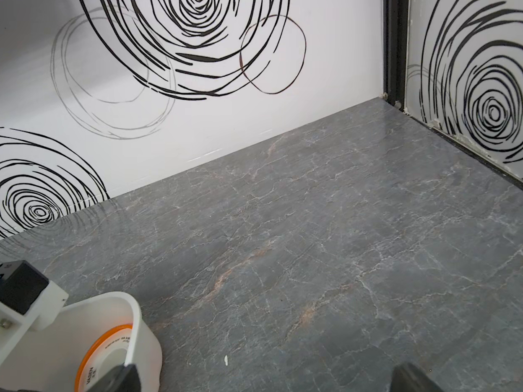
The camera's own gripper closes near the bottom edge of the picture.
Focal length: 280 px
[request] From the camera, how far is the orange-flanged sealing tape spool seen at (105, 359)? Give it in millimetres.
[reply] Looks like 267 mm.
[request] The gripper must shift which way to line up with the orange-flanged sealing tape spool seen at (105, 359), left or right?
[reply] For the orange-flanged sealing tape spool seen at (105, 359), it's left.
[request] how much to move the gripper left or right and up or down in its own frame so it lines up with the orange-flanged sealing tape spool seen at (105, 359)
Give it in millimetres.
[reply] The sideways and vertical offset from the gripper's axis to the orange-flanged sealing tape spool seen at (105, 359) is 152 mm to the left and 144 mm down.
